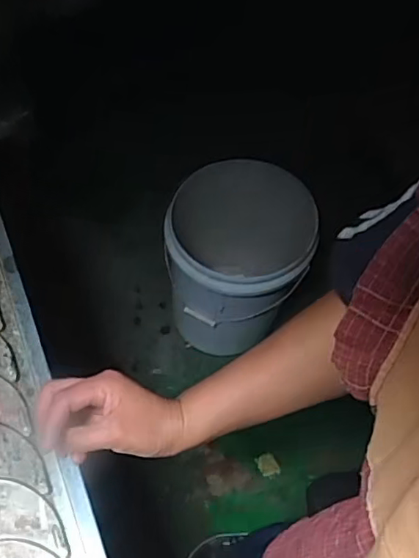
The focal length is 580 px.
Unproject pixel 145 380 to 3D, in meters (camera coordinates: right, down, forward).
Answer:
(-0.161, 0.256, 1.441)

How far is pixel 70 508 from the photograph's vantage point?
0.615 meters

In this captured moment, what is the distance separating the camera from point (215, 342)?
1408mm

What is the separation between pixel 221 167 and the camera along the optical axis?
1.329 m

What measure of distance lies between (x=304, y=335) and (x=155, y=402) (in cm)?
12.8

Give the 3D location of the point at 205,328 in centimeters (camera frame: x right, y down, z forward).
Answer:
(-1.3, 11.9, 137.0)

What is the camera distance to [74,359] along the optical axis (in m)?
1.409

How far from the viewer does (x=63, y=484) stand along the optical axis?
24.67 inches

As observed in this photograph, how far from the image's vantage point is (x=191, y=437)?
463mm

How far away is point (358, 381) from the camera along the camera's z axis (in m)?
0.344

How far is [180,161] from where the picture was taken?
154.2 centimetres

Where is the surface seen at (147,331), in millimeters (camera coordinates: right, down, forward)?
(-164, 142, 1532)

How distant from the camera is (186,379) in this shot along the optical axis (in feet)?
4.839
